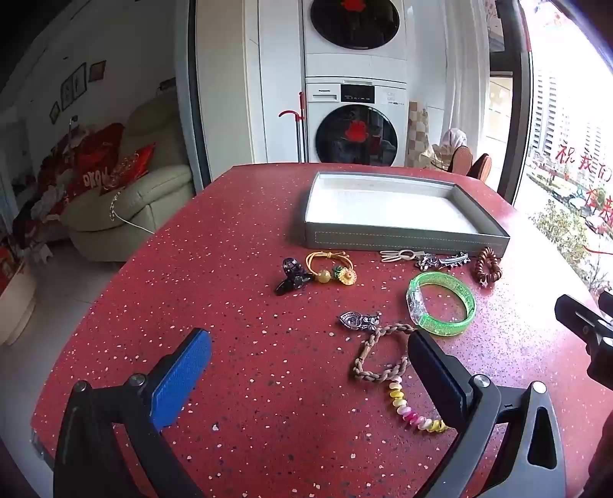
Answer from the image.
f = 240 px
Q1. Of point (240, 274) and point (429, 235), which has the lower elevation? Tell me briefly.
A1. Of point (240, 274) and point (429, 235), point (240, 274) is lower.

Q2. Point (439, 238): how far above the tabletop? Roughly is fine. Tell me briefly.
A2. Measured up from the tabletop, point (439, 238) is at 2 centimeters.

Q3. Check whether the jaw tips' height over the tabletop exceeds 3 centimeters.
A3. yep

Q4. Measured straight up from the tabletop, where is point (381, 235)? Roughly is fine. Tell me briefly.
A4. Relative to the tabletop, the height of point (381, 235) is 2 centimeters.

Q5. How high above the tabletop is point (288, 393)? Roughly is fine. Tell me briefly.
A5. Measured up from the tabletop, point (288, 393) is at 0 centimeters.

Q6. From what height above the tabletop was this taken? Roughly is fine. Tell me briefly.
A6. The camera is 17 centimeters above the tabletop.

